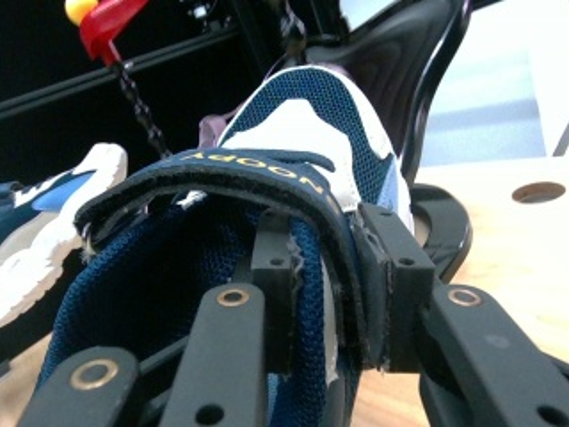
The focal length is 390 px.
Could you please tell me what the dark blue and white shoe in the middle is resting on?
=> A light wooden surface.
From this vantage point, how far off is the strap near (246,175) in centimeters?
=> 8.9 centimeters
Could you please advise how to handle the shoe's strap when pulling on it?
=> Grip the strap firmly near its free end and pull it gently and steadily so the shoe doesn't get dragged along.
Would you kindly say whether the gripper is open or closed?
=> The gripper is nearly closed, with its jaws on either side of the edge of the shoe's strap.
